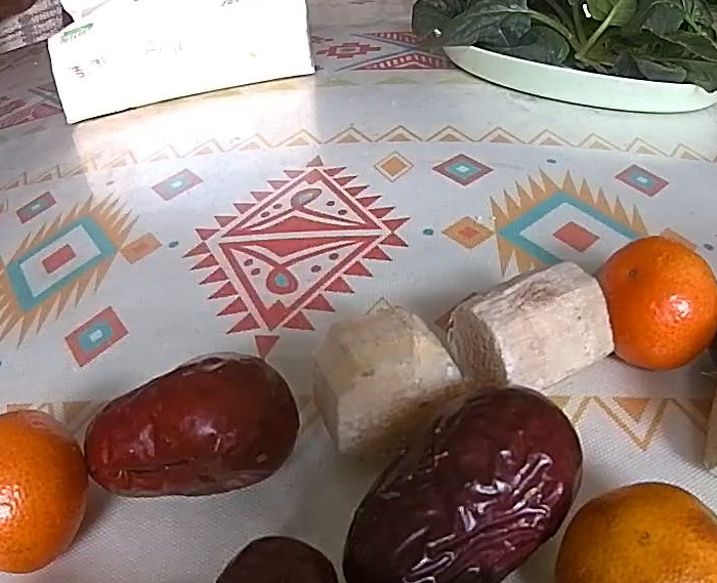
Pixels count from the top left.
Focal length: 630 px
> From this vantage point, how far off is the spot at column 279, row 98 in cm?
31.0 cm
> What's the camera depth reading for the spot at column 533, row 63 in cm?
27.4 cm
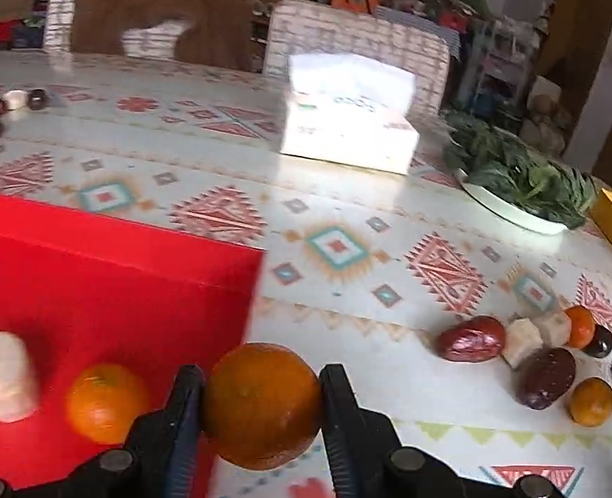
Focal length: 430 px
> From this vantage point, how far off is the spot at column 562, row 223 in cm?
42.1 cm
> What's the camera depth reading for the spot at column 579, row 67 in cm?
275.6 cm
